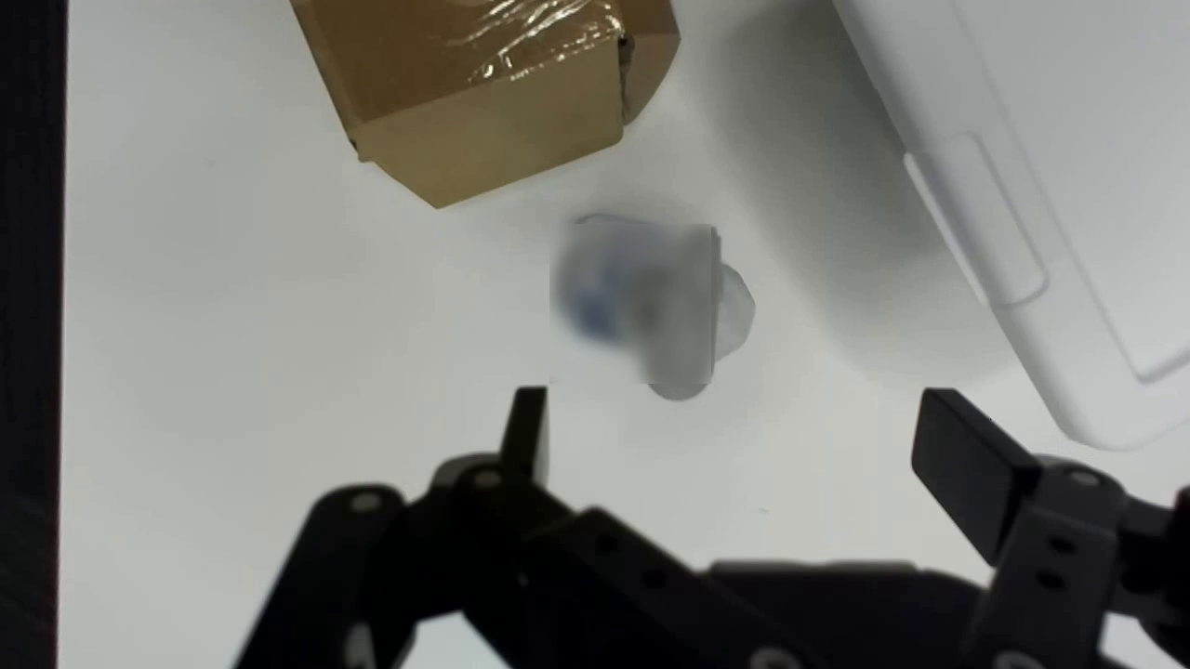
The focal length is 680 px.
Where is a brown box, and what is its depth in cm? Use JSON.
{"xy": [489, 89], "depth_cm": 26.5}
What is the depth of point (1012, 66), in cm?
21.1
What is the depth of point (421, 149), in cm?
27.7
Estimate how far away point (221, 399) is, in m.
0.343
